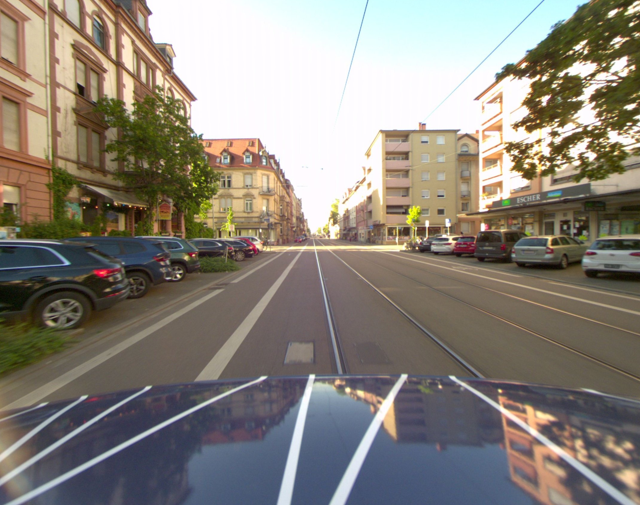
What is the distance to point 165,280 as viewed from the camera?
753cm

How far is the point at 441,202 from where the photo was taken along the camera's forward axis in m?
42.1

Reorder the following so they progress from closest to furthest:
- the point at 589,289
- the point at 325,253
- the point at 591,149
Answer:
the point at 589,289, the point at 591,149, the point at 325,253

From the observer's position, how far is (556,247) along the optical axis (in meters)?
12.1

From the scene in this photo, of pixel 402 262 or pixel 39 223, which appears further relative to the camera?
pixel 402 262

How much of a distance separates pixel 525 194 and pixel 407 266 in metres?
15.4

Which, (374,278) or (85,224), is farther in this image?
(85,224)

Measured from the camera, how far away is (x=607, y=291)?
8423mm

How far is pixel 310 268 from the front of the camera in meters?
14.0

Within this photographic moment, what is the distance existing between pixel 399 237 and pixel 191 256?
123 feet

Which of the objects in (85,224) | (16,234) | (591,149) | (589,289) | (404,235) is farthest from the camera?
(404,235)

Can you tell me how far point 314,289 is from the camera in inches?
330

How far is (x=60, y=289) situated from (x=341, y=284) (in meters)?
6.96

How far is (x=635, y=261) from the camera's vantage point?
8.69 metres

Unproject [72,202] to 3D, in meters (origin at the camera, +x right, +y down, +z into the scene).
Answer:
(-12.81, -2.59, 13.60)

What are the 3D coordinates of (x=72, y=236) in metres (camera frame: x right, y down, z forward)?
(-11.05, -0.74, 11.85)

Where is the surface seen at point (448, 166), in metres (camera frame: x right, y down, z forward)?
(19.74, -13.18, 41.79)

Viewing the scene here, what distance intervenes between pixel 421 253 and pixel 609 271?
15.2 m

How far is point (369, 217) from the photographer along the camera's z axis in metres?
53.6

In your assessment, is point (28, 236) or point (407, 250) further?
point (407, 250)

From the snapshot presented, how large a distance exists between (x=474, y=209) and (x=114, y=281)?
47.8 metres

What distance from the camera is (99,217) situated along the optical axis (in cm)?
1553

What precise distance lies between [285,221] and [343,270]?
40.4m
